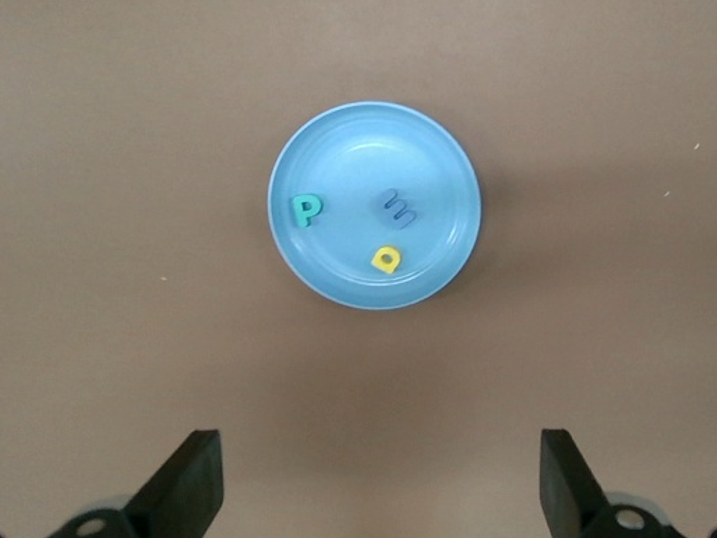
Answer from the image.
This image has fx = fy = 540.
The gripper tips — how far from the blue plate located at (374,197) (mm)? Number only.
369
